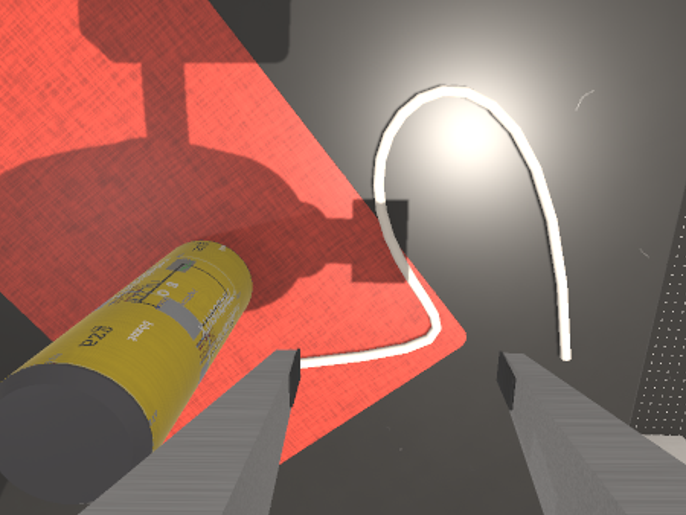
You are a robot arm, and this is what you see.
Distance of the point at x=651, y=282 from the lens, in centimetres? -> 26.4
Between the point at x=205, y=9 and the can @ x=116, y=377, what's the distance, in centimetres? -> 18.0
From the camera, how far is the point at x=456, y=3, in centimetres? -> 22.2
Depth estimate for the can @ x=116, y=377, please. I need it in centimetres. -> 15.5
